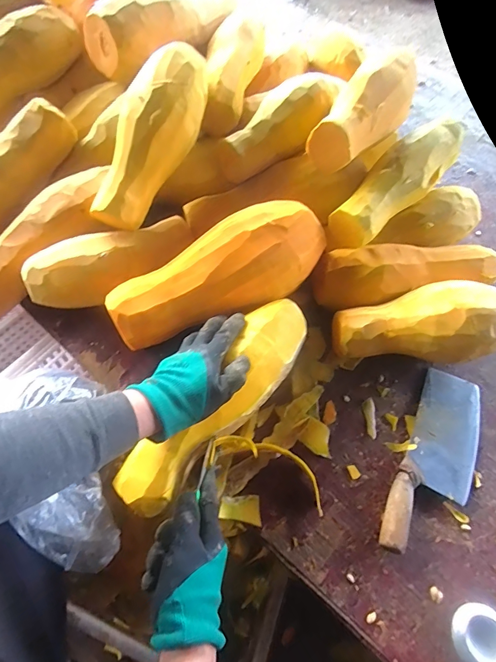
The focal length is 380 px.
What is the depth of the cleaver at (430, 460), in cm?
52.3
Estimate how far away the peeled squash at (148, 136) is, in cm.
56.9
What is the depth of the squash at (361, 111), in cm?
61.5
